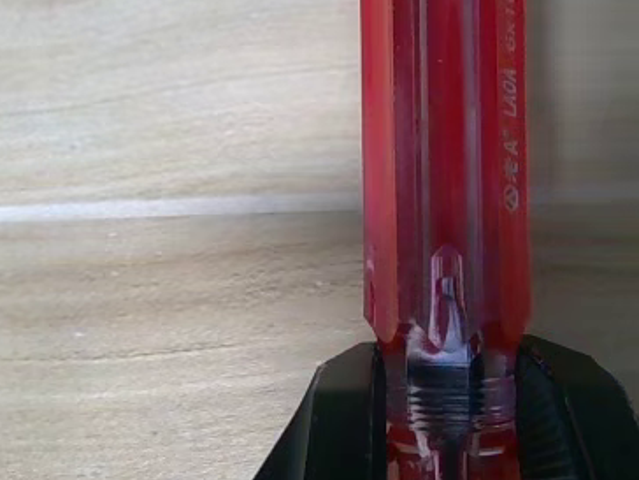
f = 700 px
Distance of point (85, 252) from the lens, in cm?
roughly 12.1 centimetres
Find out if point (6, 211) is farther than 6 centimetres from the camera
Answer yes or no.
yes
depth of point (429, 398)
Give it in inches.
roughly 3.5 inches
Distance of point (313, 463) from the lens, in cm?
roughly 6.8 centimetres
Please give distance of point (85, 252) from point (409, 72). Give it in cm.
roughly 6.4 centimetres
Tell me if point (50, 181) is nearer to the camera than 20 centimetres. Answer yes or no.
yes
